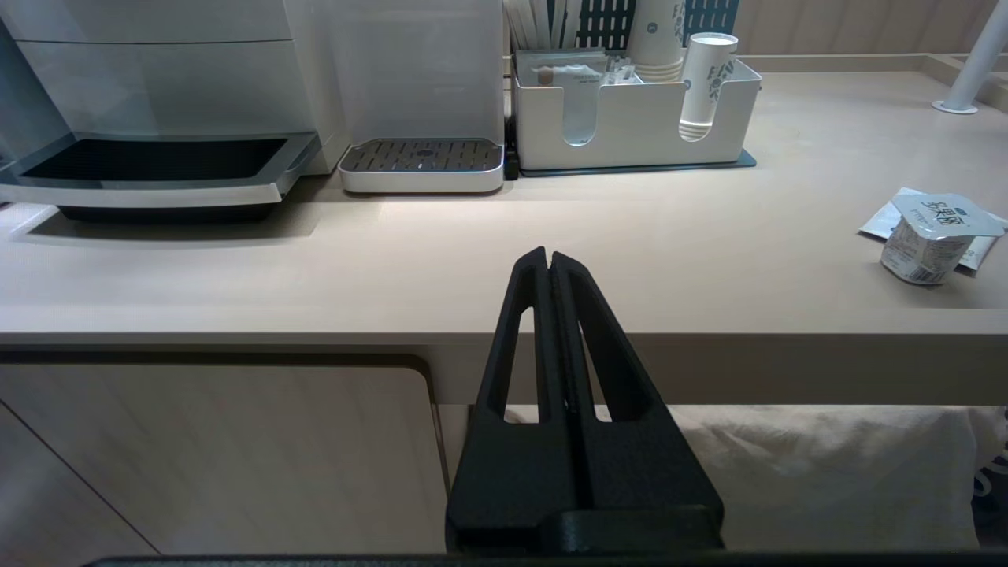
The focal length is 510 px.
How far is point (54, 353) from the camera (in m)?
0.454
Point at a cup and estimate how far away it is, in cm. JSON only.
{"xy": [709, 68], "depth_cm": 57.0}
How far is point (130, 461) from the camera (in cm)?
54.1
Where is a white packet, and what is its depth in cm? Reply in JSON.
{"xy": [880, 227], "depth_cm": 51.4}
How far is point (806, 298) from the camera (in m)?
0.437
